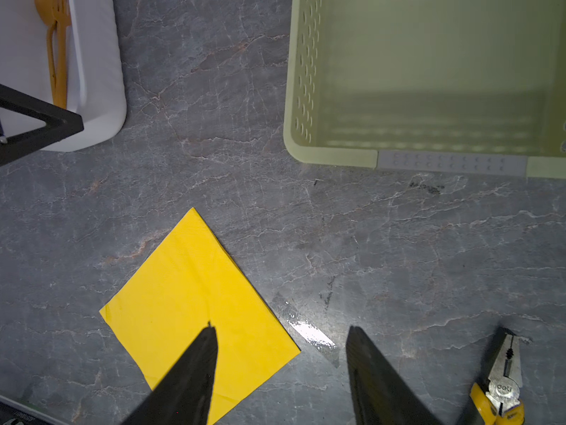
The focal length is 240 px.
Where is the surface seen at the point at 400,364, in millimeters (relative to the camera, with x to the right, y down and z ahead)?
(114, 138, 237)

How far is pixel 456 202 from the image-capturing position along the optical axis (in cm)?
21.6

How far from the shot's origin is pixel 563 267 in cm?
19.8

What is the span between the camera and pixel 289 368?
10.55 inches

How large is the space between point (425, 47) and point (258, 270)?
10.26 inches

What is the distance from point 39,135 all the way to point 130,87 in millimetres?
130

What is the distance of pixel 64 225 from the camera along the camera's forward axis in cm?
35.5

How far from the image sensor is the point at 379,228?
0.770 ft

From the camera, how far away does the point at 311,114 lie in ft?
0.724

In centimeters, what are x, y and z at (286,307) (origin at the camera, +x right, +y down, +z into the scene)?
(0.3, 9.7, 26.5)

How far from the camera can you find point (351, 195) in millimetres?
240

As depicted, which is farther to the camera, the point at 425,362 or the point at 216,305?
the point at 216,305

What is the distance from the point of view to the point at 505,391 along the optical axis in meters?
0.201

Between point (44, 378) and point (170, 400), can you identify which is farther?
point (44, 378)

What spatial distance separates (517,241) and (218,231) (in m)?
0.288

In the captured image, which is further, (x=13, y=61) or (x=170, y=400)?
(x=13, y=61)

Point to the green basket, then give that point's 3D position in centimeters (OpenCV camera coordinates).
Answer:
[295,92], at (0.9, -8.2, 17.2)

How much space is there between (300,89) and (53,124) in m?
0.249
